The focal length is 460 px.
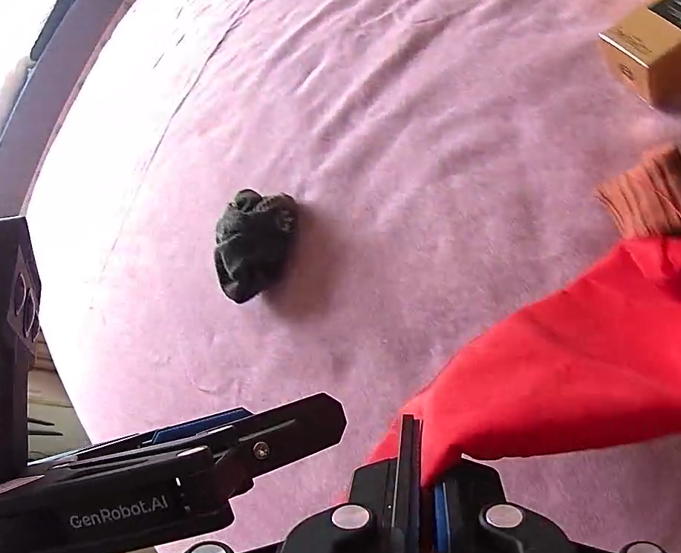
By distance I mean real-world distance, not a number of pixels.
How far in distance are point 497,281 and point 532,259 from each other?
2.1 cm

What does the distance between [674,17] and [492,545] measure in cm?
24.6

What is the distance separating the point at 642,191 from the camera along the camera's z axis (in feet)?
0.511

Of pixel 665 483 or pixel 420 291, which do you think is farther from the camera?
pixel 420 291

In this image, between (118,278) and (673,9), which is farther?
(118,278)

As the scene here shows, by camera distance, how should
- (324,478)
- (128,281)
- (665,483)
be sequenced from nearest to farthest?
1. (665,483)
2. (324,478)
3. (128,281)

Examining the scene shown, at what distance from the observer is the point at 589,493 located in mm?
161

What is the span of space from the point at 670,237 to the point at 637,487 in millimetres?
108

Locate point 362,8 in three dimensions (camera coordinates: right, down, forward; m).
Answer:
(0.010, -0.245, 0.366)

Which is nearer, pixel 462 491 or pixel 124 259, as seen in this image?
pixel 462 491

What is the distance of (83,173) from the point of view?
0.776m

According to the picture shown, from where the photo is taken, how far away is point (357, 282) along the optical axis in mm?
276

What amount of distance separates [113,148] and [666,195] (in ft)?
2.530

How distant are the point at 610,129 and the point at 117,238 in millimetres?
553

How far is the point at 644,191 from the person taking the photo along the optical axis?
155mm

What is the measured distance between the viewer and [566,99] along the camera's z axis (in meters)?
0.222

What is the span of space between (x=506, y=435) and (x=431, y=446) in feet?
0.061

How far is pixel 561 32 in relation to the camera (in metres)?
0.236

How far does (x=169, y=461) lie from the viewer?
98mm

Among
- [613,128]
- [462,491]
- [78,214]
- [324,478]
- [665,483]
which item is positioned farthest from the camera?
[78,214]

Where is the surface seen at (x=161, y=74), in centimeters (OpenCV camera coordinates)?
(-30.0, -32.6, 64.9)

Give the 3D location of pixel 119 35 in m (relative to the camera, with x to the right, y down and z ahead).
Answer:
(-0.661, -0.693, 1.072)

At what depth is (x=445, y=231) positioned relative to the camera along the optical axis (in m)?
0.246
